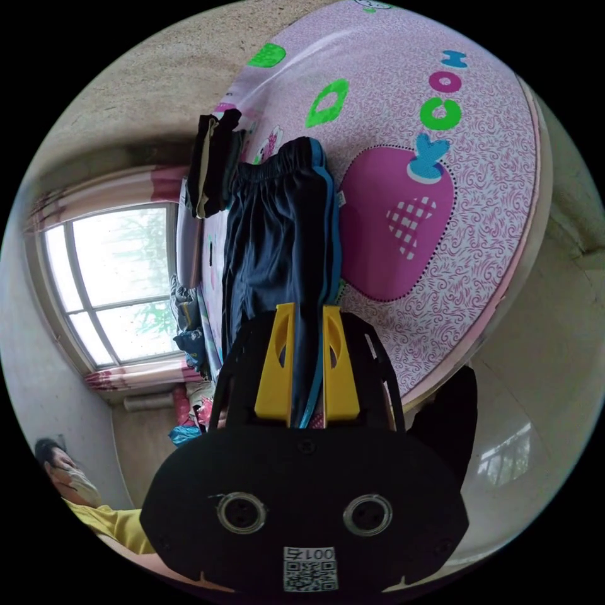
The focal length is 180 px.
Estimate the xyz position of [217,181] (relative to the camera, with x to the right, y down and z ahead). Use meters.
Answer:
(-0.308, -0.446, 0.490)

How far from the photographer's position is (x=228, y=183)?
505mm

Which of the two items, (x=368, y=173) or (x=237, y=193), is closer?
(x=368, y=173)

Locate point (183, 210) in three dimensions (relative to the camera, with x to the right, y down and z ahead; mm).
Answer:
(-1006, -805, 1128)

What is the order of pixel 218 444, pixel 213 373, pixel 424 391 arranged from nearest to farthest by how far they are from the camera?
pixel 218 444, pixel 424 391, pixel 213 373

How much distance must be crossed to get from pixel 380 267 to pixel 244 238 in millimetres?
325

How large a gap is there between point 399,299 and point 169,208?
88.48 inches

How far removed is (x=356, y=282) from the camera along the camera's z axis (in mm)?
184

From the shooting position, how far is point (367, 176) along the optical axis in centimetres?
14.8

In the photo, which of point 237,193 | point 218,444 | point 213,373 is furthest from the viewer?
point 213,373

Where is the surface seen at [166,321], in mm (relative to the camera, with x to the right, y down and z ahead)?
(-2217, 217, 2318)

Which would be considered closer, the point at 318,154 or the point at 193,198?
the point at 318,154

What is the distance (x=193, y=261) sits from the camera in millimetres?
1448

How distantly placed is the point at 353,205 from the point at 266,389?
19.1 centimetres

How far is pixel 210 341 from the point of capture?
1.325 metres

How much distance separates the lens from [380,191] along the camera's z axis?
0.463ft

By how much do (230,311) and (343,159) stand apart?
0.621 meters

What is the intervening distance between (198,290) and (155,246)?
0.918 metres

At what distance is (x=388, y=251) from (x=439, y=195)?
70 millimetres

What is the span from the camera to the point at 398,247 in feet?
0.460

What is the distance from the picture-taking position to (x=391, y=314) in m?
0.155

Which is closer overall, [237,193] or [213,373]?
[237,193]

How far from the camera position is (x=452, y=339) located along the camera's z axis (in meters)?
0.110
